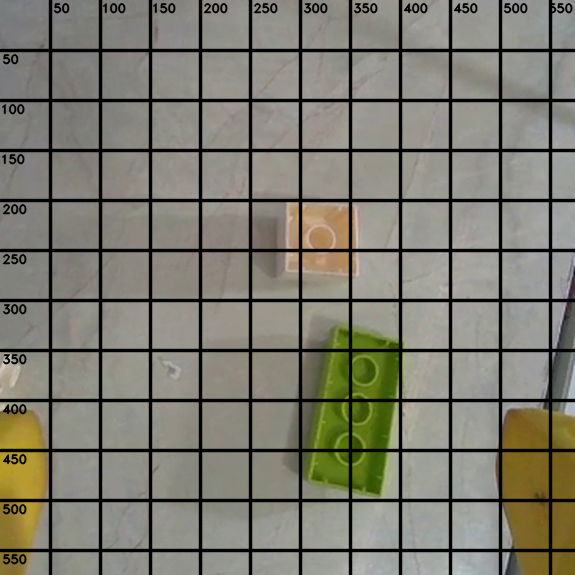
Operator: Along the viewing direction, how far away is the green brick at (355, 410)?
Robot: approx. 0.265 m
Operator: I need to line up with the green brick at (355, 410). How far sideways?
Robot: right 0.037 m
